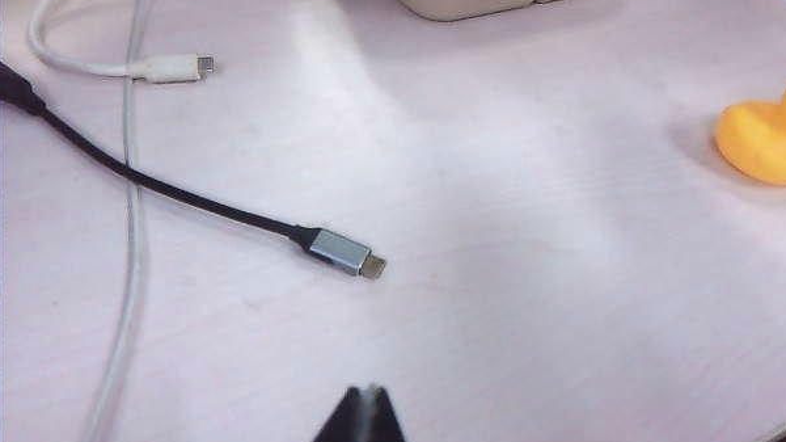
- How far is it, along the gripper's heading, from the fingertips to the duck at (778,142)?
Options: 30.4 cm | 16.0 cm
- 16.0 cm
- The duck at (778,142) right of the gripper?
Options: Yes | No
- Yes
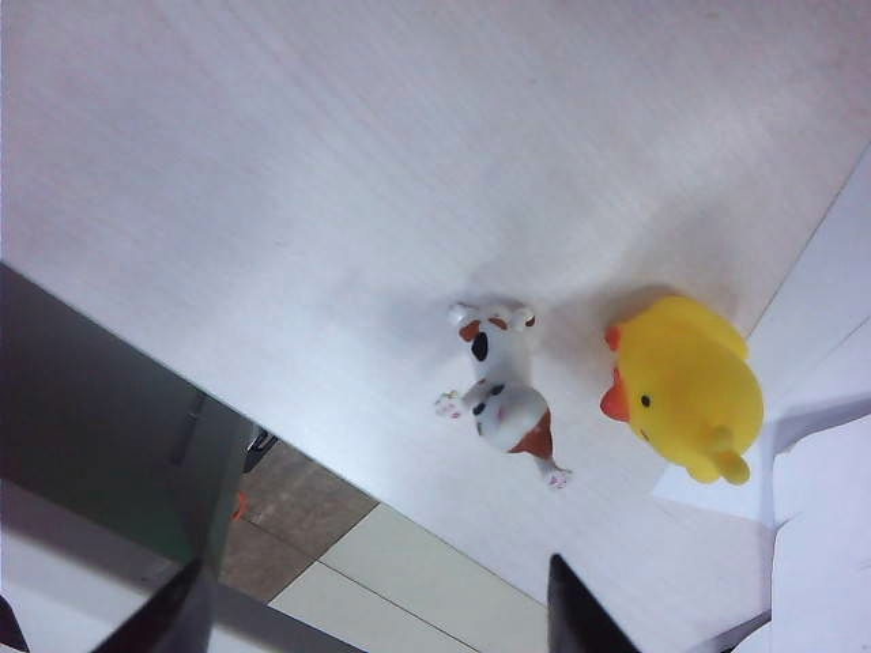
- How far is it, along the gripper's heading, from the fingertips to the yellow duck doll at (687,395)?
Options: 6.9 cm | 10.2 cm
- 6.9 cm
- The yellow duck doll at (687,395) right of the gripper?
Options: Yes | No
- Yes
